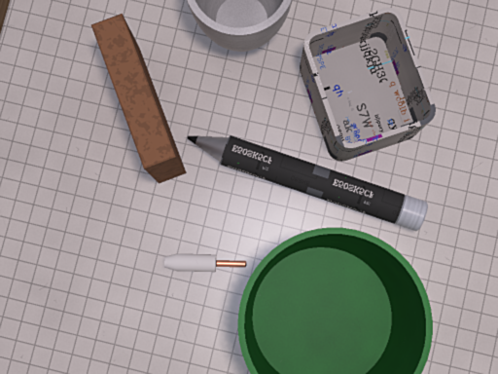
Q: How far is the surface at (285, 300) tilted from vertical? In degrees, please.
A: 90
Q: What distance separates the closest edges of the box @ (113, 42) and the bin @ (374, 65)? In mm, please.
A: 85
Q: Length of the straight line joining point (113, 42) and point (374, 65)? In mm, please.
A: 161
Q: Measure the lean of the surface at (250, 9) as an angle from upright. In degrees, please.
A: 90
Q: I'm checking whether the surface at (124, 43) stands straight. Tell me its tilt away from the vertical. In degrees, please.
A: 90
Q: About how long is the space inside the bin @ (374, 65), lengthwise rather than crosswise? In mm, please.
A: 64
